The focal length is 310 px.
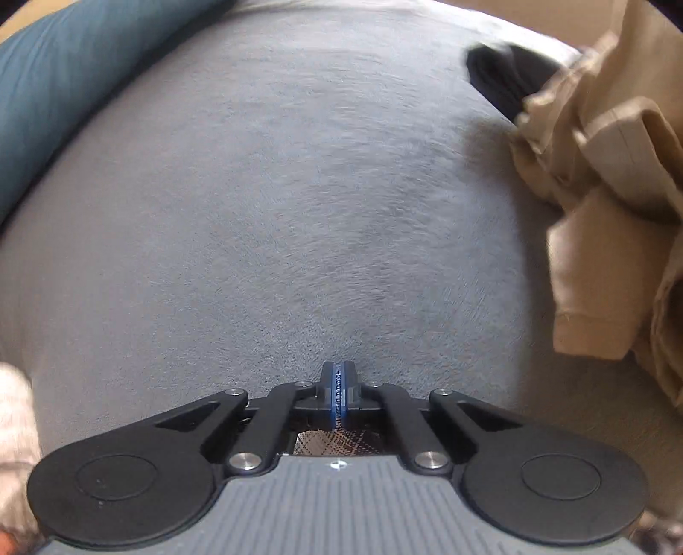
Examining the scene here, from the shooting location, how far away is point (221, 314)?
0.165 m

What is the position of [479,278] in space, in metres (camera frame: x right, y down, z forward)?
(0.073, -0.006, 0.152)

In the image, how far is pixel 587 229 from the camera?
10.8 cm

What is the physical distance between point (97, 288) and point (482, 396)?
0.845 ft

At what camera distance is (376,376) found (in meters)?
0.143

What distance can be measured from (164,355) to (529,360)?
7.72 inches

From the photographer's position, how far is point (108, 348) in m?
0.168

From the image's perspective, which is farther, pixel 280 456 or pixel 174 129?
pixel 174 129

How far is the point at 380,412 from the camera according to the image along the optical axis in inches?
3.29

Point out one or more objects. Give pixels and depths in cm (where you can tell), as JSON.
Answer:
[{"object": "plaid garment", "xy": [342, 444]}, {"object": "grey cover", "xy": [299, 214], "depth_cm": 18.0}]

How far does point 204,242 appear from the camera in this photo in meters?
0.183

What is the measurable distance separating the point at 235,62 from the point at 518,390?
1.255ft

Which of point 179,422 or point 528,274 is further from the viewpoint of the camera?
point 528,274

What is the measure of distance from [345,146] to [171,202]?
12.9 centimetres

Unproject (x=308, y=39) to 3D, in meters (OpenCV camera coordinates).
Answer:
(-0.032, -0.274, 0.265)

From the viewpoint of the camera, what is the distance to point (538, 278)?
14.7cm

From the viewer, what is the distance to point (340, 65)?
9.22 inches

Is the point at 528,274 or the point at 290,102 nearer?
the point at 528,274
